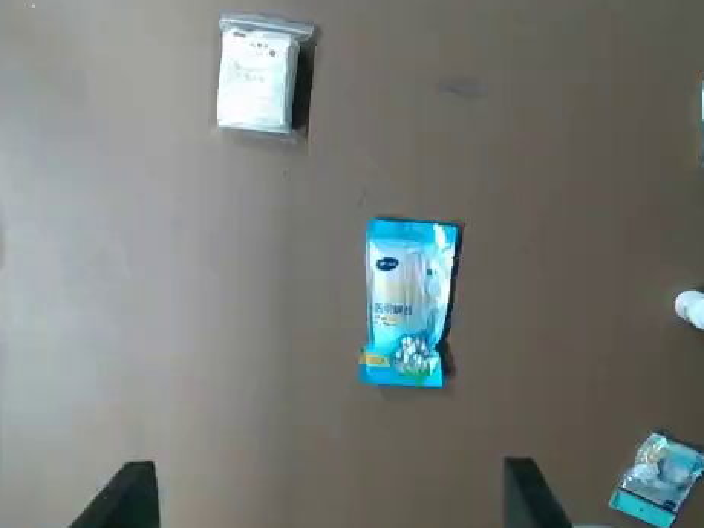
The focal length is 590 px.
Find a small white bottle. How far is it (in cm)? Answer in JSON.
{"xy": [697, 308], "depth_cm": 58.0}
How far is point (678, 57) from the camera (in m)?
0.580
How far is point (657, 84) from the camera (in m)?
0.585
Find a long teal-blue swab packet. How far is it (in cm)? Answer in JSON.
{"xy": [412, 260], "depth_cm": 61.6}
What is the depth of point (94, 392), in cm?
66.0
